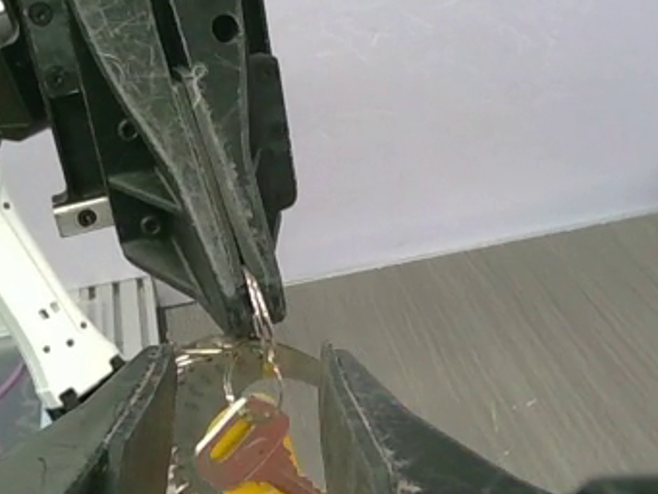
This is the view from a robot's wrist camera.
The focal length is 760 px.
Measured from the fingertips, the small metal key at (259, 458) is 0.051 m away.
